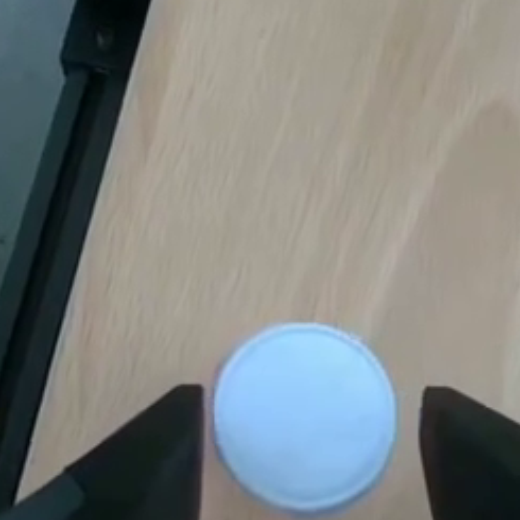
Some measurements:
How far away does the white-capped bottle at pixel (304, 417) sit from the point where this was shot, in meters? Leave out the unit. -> 0.09
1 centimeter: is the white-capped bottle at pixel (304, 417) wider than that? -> Yes
